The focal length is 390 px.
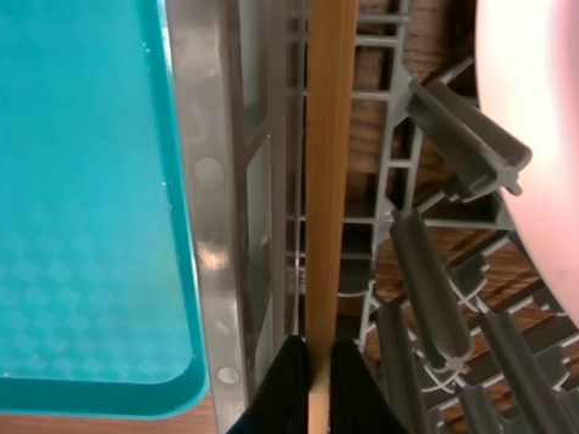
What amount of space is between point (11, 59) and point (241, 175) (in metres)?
0.148

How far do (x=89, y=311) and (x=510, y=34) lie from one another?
23.8 centimetres

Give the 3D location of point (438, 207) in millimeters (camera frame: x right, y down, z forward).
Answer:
(64, -4, 165)

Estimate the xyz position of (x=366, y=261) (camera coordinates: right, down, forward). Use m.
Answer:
(0.034, 0.019, 0.172)

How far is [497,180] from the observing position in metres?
0.074

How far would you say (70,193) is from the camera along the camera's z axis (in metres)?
0.192

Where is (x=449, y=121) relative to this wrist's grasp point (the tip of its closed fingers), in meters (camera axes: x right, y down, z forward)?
(0.035, -0.059, 0.004)

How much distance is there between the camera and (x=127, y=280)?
0.213 metres

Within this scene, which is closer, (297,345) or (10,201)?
(297,345)

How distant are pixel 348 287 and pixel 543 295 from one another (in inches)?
3.95

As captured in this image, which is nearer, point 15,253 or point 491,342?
point 491,342

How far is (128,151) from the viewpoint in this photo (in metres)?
0.179

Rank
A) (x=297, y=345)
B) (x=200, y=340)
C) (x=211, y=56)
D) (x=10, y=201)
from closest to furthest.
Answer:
(x=211, y=56) < (x=297, y=345) < (x=10, y=201) < (x=200, y=340)

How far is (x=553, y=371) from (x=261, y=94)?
191 millimetres

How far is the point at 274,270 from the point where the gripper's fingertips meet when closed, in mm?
43

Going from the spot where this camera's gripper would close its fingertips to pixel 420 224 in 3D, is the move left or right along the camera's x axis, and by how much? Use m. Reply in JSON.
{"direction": "right", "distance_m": 0.045}

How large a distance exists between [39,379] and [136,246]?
0.434 ft

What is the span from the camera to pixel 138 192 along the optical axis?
188 mm

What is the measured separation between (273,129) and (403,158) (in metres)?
0.066

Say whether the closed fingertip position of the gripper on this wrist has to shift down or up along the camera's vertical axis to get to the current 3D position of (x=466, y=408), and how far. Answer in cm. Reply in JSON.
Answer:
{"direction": "down", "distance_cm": 6.7}

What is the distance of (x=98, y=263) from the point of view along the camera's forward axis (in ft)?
0.687

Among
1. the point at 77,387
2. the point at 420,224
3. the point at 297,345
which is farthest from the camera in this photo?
the point at 77,387

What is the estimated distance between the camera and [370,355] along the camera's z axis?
20.9cm

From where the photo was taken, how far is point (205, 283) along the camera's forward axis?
0.275 feet

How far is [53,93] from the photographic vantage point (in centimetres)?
17.0

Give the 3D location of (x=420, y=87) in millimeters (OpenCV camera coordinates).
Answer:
(44, -44, 128)
